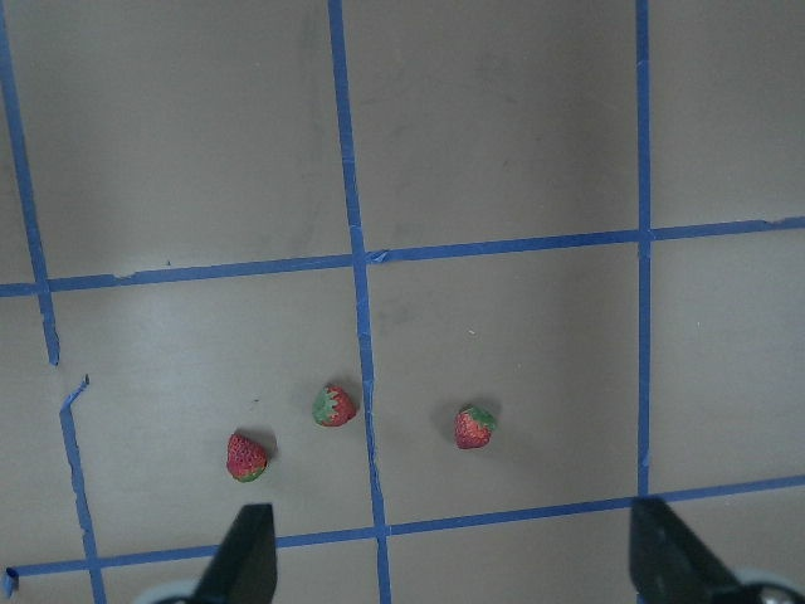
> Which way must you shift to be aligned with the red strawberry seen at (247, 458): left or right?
left
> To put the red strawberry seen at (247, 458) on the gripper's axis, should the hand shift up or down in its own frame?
down
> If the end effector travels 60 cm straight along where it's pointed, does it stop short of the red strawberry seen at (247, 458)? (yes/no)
no
